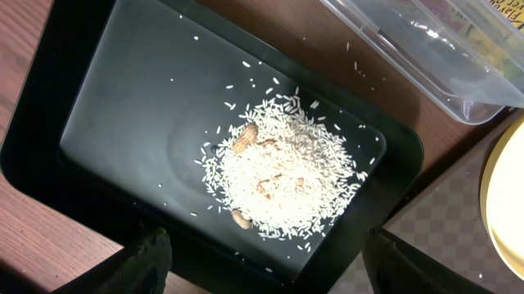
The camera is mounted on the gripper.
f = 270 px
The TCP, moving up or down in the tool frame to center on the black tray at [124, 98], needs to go 1.1 centimetres up.
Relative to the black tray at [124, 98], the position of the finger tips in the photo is lower.
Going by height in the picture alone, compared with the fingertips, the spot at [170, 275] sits lower.
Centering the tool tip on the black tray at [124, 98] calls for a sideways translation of 11.8 centimetres to the left.
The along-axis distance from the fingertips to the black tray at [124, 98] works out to 14.8 centimetres.
